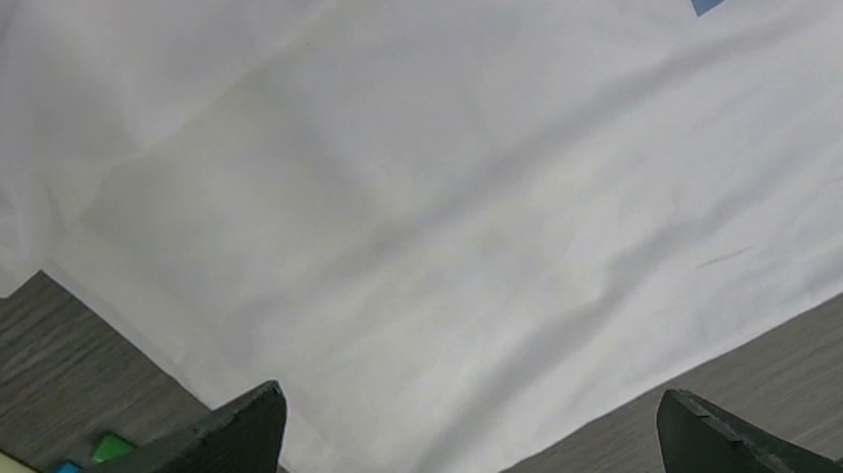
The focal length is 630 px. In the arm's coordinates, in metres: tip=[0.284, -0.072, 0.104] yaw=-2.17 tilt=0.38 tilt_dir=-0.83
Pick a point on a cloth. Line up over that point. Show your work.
Cloth: at (466, 187)
Spot straight below the gripper: (455, 246)
Gap right in the picture ~ 0.004 m
Gap up in the picture ~ 0.022 m
Picture right, in the arm's axes = (cos(yaw), sin(yaw)) = (cos(-2.17), sin(-2.17)) = (-0.564, -0.826)
Picture up, in the arm's axes = (-sin(yaw), cos(yaw)) = (0.826, -0.564)
Move = gap right * picture right + gap up * picture up = 0.004 * (-0.564, -0.826) + 0.022 * (0.826, -0.564) = (0.016, -0.016) m
Target = tip + move = (0.284, -0.072) + (0.016, -0.016) = (0.300, -0.088) m
Distance to move = sqrt(0.016**2 + (-0.016)**2) = 0.023 m
Lined up already (within 0.02 m)? 0.023 >= 0.02, so no
